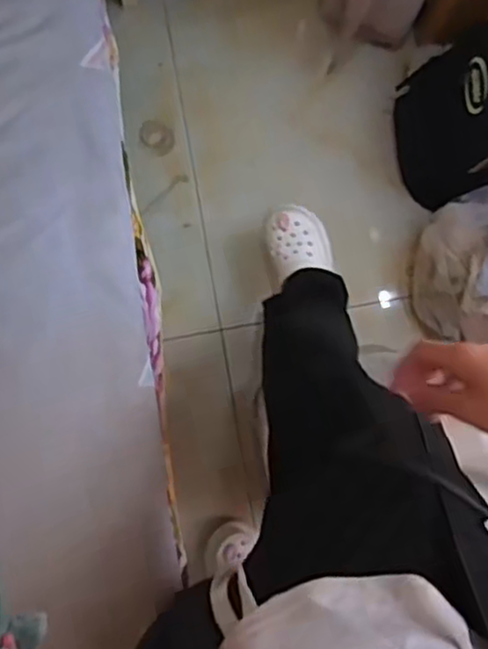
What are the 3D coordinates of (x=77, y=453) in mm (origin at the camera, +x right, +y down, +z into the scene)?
(-191, 145, 815)

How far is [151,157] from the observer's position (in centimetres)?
130.1

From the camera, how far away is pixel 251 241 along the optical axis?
131.4 centimetres

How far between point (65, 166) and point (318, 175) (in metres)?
0.615

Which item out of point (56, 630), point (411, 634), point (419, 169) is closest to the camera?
point (411, 634)

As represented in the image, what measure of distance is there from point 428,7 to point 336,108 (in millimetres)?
244

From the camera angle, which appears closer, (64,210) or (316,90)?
(64,210)

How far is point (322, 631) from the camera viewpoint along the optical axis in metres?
0.405

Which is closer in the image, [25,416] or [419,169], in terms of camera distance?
[25,416]

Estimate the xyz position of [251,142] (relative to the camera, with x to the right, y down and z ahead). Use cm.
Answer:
(1.6, -36.0, 132.6)

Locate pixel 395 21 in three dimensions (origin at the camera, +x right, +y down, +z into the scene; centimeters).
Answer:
(28.1, -56.2, 122.4)

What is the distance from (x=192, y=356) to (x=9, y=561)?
1.901ft

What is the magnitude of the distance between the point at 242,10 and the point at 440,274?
64.5cm

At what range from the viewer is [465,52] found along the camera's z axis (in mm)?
1078

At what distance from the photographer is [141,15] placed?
1.279 m

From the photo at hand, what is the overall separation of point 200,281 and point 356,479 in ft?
2.534

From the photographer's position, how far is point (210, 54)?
1313mm

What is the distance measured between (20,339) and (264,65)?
2.587ft

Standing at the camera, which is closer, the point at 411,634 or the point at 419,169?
the point at 411,634

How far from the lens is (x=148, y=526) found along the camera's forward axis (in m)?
0.848

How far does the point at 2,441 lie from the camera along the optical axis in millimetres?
790

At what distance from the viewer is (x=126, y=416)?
85.2 cm

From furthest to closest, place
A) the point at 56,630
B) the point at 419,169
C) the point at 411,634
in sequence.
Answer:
the point at 419,169 > the point at 56,630 > the point at 411,634
